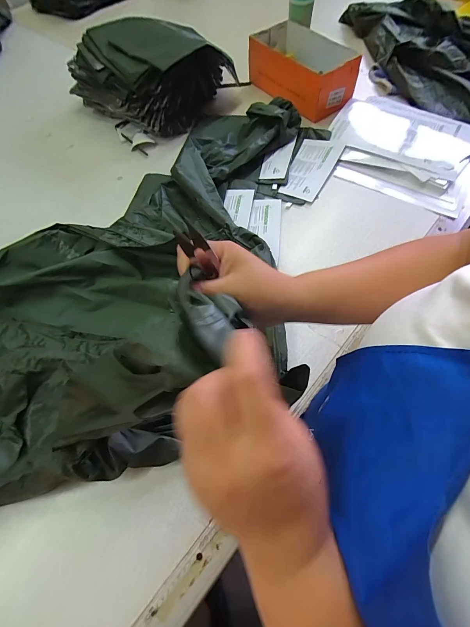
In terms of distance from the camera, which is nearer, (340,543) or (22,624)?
(340,543)

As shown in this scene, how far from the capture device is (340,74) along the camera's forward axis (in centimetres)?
78.7

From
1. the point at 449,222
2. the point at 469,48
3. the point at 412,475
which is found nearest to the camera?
the point at 412,475

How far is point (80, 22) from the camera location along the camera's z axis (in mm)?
1274

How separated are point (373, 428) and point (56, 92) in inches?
51.88

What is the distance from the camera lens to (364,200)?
2.278ft

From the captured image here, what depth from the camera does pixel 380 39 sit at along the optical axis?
1.003m

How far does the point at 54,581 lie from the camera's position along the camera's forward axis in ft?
1.335

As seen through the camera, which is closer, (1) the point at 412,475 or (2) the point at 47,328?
(1) the point at 412,475

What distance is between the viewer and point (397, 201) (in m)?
0.688

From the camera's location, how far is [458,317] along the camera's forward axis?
0.177m

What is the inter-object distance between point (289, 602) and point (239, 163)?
74.2 centimetres

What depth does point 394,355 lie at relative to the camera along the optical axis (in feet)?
0.643

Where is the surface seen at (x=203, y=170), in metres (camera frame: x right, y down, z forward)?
(-0.073, -0.335, 0.691)

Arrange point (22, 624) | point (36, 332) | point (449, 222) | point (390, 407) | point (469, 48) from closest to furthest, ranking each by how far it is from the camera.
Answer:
point (390, 407) < point (22, 624) < point (36, 332) < point (449, 222) < point (469, 48)

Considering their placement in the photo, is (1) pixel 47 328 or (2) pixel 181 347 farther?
(1) pixel 47 328

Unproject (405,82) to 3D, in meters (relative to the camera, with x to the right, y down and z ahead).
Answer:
(0.524, -0.711, 0.905)

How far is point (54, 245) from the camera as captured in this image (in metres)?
0.613

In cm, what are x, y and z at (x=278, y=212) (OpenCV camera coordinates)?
(10.0, -23.0, 67.3)

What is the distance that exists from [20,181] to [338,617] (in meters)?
1.038

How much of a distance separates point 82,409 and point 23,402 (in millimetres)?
212

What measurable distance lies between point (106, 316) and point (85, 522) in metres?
0.339

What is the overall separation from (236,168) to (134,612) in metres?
0.812
